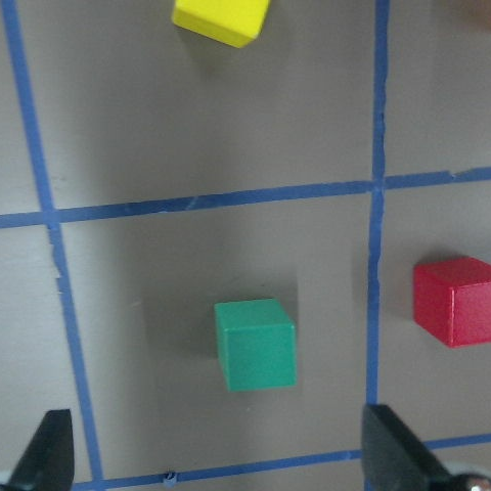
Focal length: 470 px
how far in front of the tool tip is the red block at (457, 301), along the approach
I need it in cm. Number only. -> 17.2
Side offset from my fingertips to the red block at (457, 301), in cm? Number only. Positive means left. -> -18.2
